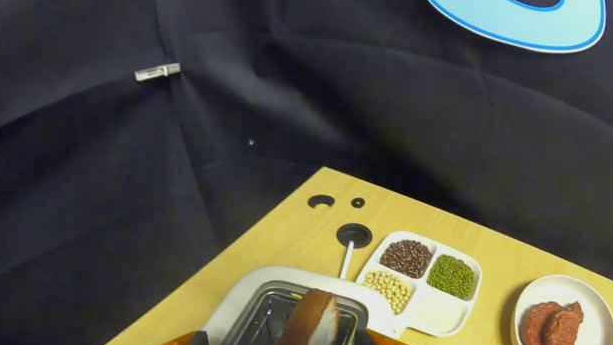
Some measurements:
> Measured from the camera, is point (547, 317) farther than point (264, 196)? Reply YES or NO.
NO
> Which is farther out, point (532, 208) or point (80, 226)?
point (80, 226)
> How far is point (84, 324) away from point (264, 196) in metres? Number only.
0.620
